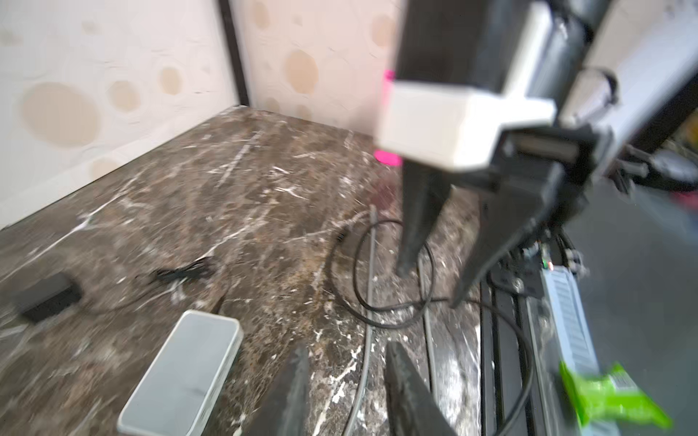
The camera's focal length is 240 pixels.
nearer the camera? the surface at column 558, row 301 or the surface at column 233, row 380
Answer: That would be the surface at column 233, row 380.
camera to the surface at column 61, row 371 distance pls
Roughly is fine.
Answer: Roughly 25 cm from the viewpoint.
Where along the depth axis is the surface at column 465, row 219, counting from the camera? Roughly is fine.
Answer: Approximately 45 cm.
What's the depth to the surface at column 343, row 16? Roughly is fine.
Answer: 58 cm, roughly.
